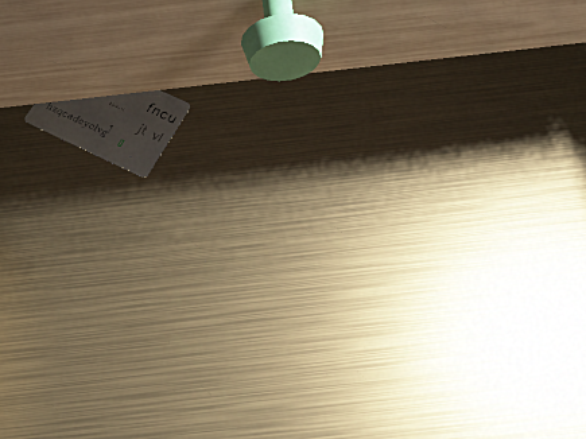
[request] Find the distance between the card near (x=115, y=125) and the spot at pixel (x=319, y=179).
[reply] Roughly 125mm.
[request] What's the depth to the card near (x=115, y=125)?
[reply] Roughly 442mm.
[request] camera to the spot at pixel (x=99, y=186) distance pls
[reply] Roughly 429mm.
[request] What distance separates the spot at pixel (x=367, y=284) from the camera?
[reply] Roughly 408mm.
[request] Need depth of the spot at pixel (x=263, y=257) from the camera.
[reply] Roughly 413mm.
[request] Give me the range from the camera to the spot at pixel (x=319, y=179).
[reply] Roughly 430mm.
